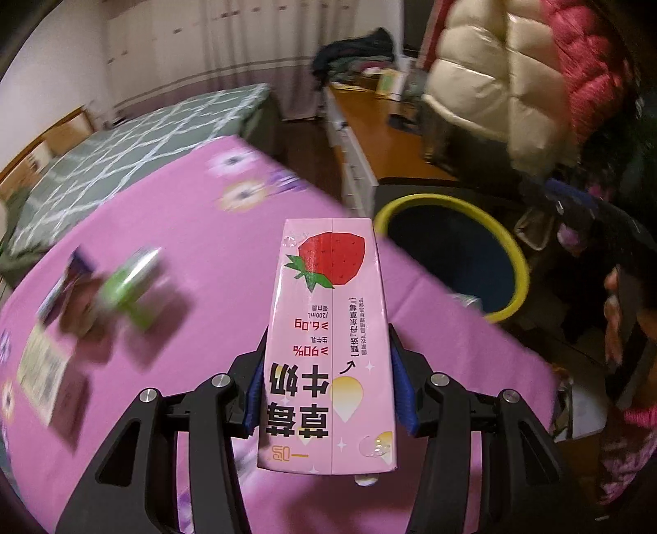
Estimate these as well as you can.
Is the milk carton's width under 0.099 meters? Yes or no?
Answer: Yes
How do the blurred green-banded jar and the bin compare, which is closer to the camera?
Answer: The blurred green-banded jar
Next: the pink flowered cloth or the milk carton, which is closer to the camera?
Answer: The milk carton
